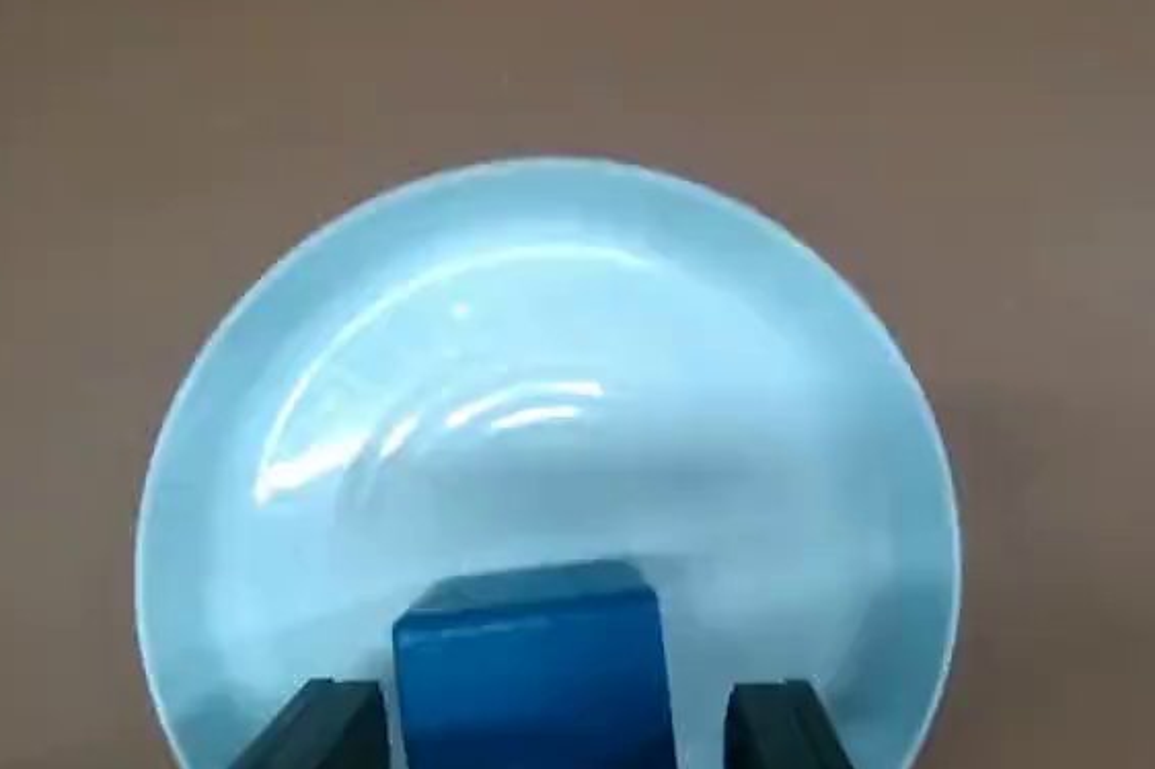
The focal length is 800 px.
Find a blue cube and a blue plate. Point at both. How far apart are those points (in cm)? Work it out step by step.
Blue cube: at (531, 671), depth ~ 14.7 cm
Blue plate: at (520, 362), depth ~ 19.5 cm
Difference in the image plane ~ 6.3 cm
Depth difference = 19.5 - 14.7 = 4.8 cm
Total distance = sqrt(difference in the image plane**2 + depth difference**2) = sqrt(6.3**2 + 4.8**2) = 7.9 cm
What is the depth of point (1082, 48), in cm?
21.2
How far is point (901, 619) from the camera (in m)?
0.195
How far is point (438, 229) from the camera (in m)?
0.187
